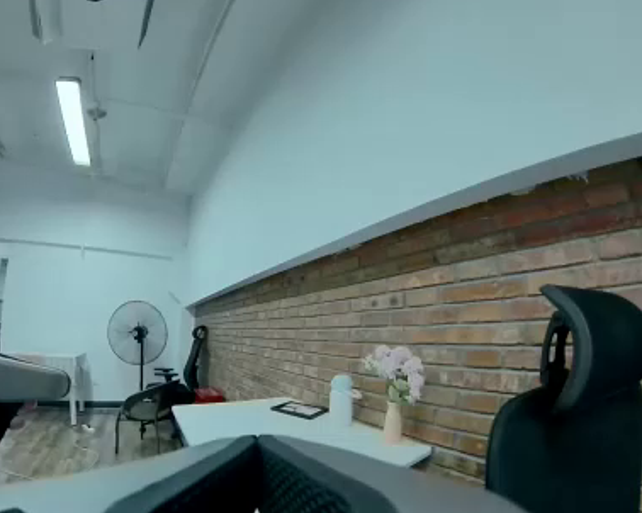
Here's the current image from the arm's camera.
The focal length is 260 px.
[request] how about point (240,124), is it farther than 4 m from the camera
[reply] no
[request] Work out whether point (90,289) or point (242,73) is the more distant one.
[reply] point (90,289)
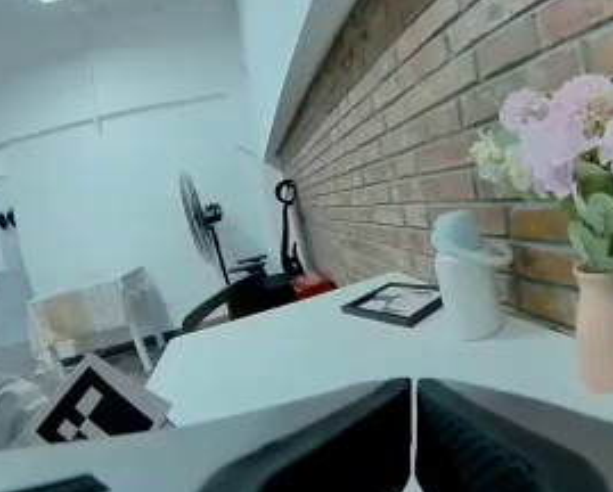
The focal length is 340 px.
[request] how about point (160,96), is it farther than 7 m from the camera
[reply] no
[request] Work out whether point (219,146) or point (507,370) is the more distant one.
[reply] point (219,146)
